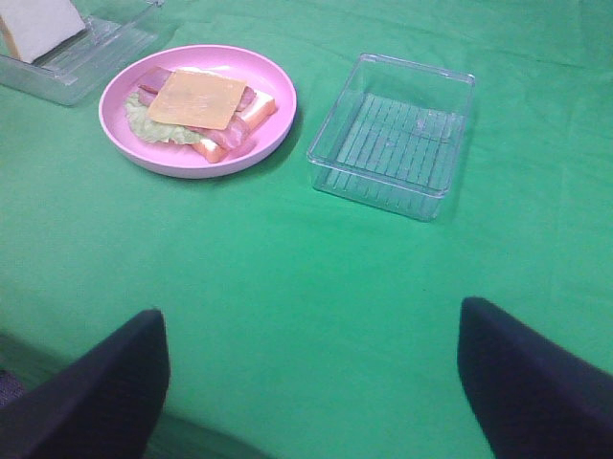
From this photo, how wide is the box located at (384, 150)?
0.142 m

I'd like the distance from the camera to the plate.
0.481 m

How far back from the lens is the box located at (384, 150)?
0.513 m

